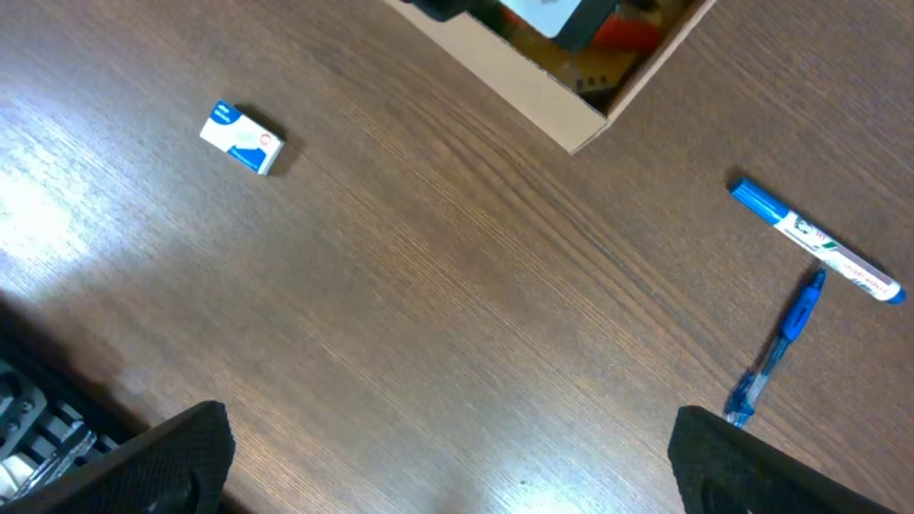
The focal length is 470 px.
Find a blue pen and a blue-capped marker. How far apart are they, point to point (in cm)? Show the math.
Blue pen: pixel (779, 350), depth ≈ 33.0 cm
Blue-capped marker: pixel (814, 239), depth ≈ 31.7 cm
Gap in the image plane ≈ 8.1 cm
Depth gap = 33.0 - 31.7 = 1.3 cm
Straight-line distance = sqrt(gap in the image plane^2 + depth gap^2) = sqrt(8.1^2 + 1.3^2) = 8.2 cm
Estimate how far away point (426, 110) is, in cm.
34.0
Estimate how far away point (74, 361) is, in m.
0.364
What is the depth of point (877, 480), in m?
0.339
